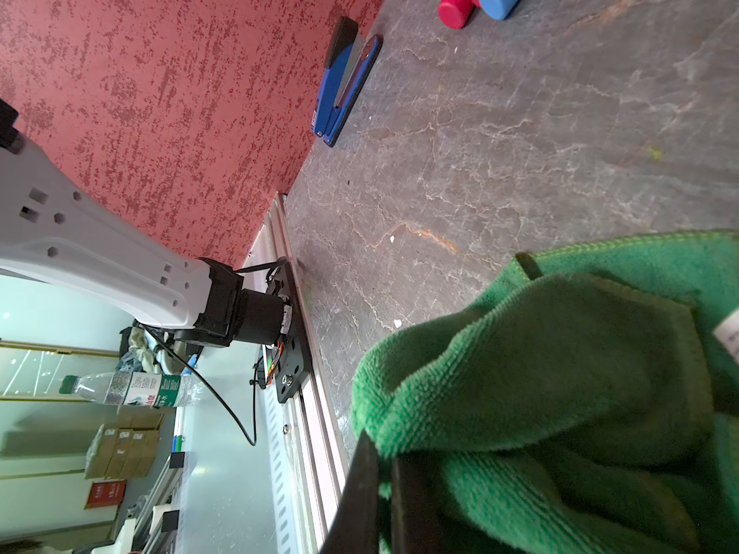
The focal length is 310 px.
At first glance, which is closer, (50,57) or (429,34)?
(429,34)

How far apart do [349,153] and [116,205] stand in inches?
17.85

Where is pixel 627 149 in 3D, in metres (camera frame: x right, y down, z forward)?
(0.138, -0.064, 0.157)

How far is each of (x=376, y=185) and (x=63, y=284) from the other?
0.27 m

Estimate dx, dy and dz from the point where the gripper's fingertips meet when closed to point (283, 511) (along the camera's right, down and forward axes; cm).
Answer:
(-9.5, 17.9, 23.8)

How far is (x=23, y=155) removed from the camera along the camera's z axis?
177mm

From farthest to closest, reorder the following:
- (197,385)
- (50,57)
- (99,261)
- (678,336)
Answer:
(197,385) → (50,57) → (99,261) → (678,336)

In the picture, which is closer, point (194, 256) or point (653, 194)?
point (653, 194)

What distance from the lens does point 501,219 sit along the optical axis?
0.21 metres

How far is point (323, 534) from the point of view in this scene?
27.8 cm

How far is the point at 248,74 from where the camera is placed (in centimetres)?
52.4

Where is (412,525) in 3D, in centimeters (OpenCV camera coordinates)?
(0.9, 4.6, 6.2)

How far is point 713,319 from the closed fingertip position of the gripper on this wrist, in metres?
0.14

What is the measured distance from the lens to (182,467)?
2.217 feet

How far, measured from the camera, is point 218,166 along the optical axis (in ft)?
1.95

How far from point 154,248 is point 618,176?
330mm

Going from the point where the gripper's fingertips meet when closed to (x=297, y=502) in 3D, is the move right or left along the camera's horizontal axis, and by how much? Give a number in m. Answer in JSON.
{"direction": "left", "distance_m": 0.077}

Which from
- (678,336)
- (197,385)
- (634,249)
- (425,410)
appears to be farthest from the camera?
(197,385)

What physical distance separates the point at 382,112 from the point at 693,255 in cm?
33.8

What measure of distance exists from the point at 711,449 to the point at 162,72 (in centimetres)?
67.8

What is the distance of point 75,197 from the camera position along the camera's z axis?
8.01 inches

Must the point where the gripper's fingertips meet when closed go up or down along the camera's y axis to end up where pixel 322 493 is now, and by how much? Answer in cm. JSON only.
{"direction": "down", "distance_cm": 13.8}

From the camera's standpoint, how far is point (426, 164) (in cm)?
28.9

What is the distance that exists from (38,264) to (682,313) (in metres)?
0.33

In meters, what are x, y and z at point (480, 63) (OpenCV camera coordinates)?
(0.097, -0.174, 0.263)

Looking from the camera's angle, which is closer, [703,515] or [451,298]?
[703,515]

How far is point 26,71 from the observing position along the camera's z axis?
446 mm
